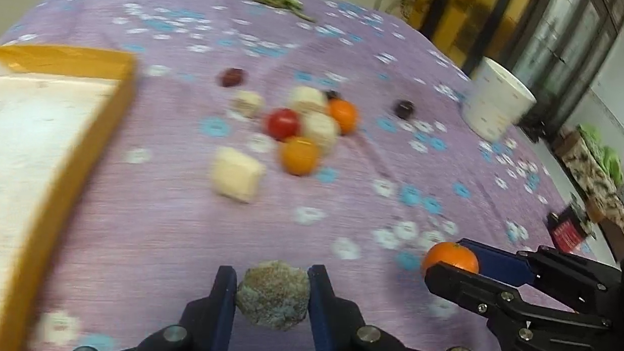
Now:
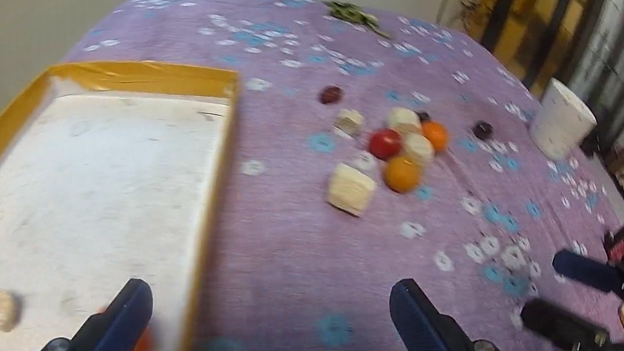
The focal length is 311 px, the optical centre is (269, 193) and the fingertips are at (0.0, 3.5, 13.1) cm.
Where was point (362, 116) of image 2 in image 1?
[261, 97]
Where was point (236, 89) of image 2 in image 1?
[132, 74]
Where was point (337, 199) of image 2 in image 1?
[219, 184]
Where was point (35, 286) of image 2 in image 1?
out of view
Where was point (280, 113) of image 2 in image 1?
[176, 98]
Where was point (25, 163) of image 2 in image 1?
out of view
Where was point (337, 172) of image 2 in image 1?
[221, 156]
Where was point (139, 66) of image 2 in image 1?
[53, 50]
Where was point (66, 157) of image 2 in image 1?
out of view
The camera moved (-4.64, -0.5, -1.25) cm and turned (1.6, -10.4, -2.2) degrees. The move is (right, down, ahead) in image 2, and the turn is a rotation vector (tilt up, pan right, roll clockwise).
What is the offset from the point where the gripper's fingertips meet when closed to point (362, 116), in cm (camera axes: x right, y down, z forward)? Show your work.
Match in image 1: (261, 97)
Lens distortion: too large to triangulate
Depth ≈ 28.9 cm
Right of the camera ≈ 9.1 cm
Down from the camera ≈ -7.5 cm
From the fingertips = (right, down, depth) − fingertips = (9.1, -7.5, 28.9) − (0.0, 3.5, 13.1) = (9.1, -11.0, 15.8) cm
Between the fingers? no
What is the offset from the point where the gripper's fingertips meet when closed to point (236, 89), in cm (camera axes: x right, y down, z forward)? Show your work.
Match in image 1: (132, 74)
Lens distortion: too large to triangulate
Depth ≈ 26.6 cm
Right of the camera ≈ -3.0 cm
Down from the camera ≈ -9.4 cm
From the fingertips = (right, down, depth) − fingertips = (-3.0, -9.4, 26.6) − (0.0, 3.5, 13.1) = (-3.0, -12.9, 13.5) cm
Between the fingers? no
